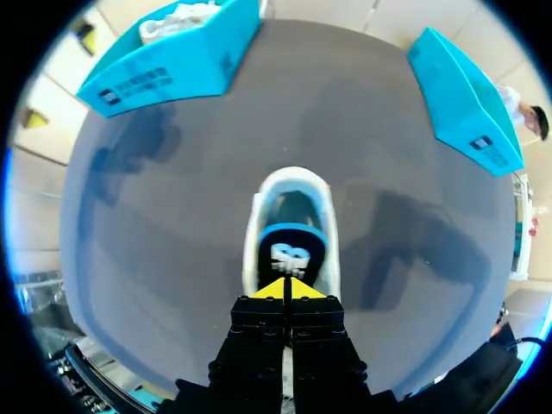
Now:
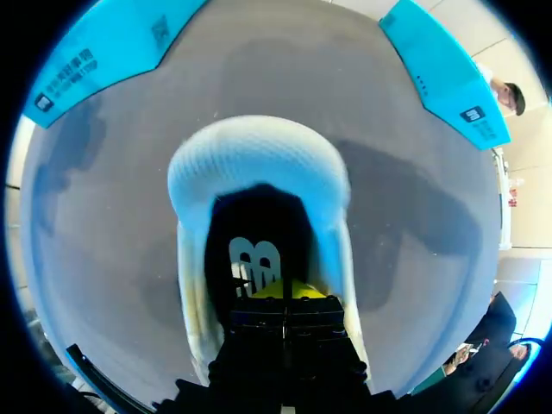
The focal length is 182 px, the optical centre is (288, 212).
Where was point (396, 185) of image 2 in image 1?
[402, 206]
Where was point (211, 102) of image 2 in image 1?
[268, 135]
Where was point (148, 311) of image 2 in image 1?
[201, 280]
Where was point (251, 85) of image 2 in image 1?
[296, 124]
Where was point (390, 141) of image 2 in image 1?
[401, 171]
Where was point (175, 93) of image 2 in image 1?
[239, 123]
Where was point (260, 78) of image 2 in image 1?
[303, 119]
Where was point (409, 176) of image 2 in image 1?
[415, 200]
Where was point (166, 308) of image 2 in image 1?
[217, 278]
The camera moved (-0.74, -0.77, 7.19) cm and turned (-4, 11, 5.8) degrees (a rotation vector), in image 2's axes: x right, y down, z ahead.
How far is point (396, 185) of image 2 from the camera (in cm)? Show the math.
Match in image 1: (402, 206)
Lens distortion: too large to triangulate
Depth by eye ≈ 18.2 cm
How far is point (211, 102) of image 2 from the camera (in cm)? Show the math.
Match in image 1: (268, 135)
Lens distortion: too large to triangulate
Depth by eye ≈ 14.1 cm
